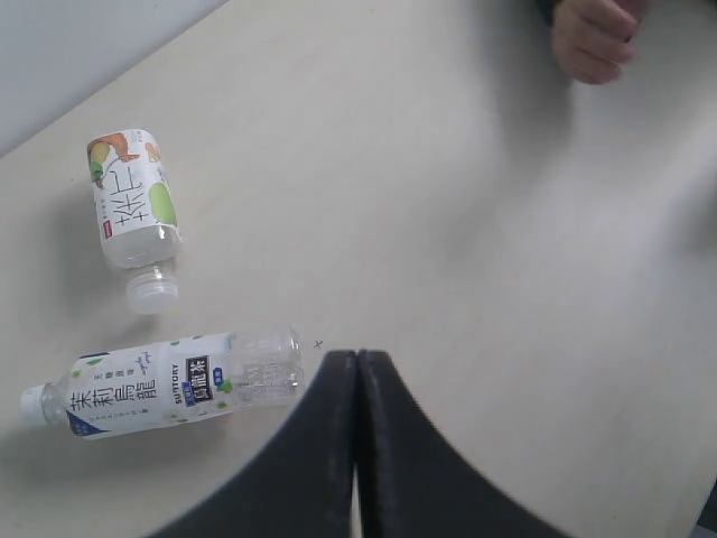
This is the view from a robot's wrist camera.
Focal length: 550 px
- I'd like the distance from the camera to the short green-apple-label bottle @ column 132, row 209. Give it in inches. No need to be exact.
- 19 inches
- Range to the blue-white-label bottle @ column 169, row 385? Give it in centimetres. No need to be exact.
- 40 centimetres
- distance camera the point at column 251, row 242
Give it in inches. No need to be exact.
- 21 inches
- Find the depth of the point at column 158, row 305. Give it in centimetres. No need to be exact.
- 47 centimetres
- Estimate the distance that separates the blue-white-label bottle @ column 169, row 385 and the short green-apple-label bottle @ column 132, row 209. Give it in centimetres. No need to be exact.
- 16 centimetres
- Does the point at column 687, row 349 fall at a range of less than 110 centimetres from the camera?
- yes
